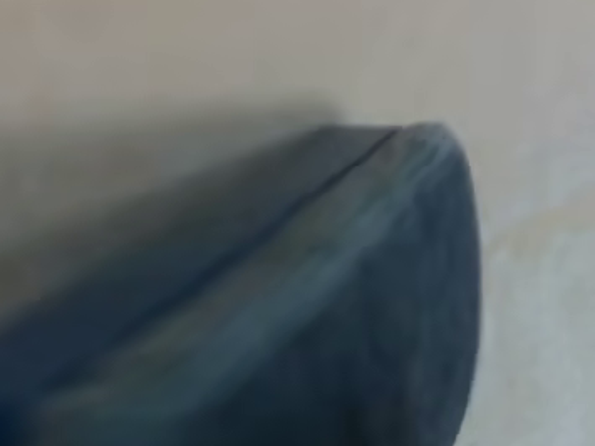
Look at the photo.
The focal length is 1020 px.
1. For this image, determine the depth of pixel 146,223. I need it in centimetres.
15.5 cm
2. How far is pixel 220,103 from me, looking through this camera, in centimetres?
15.7 cm
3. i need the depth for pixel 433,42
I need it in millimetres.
176 mm
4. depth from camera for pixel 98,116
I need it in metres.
0.147 m
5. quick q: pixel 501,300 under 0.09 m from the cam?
no
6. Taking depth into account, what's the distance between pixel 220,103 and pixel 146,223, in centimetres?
2.1 cm
